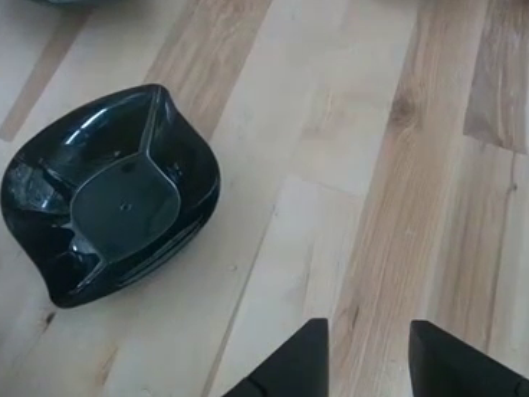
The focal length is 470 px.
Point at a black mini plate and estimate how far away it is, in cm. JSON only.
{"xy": [109, 196], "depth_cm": 22.0}
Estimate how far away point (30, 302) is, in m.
0.21
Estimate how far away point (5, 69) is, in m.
0.24
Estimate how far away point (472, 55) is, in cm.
29.0
